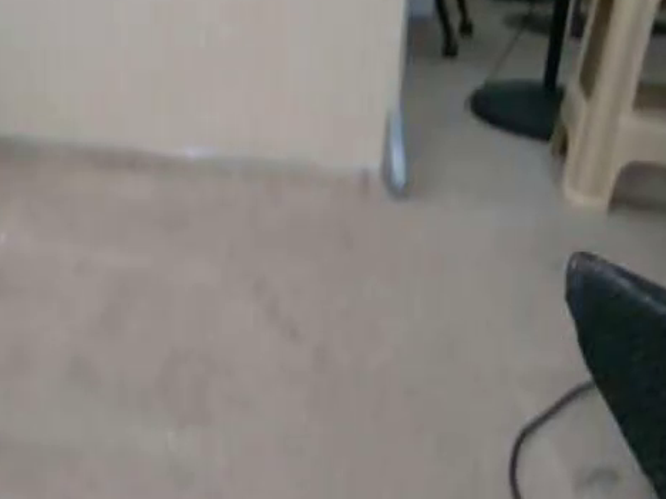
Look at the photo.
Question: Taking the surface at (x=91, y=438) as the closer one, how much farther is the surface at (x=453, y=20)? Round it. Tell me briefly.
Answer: 2.3 m.

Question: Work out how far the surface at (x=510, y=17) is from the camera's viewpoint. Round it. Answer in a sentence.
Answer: The depth is 3.2 m.

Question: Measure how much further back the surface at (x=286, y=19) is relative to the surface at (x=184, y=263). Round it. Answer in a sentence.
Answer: It's 0.3 m farther away.

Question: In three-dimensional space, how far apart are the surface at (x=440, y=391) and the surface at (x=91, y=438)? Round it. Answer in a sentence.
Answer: The distance is about 0.4 m.

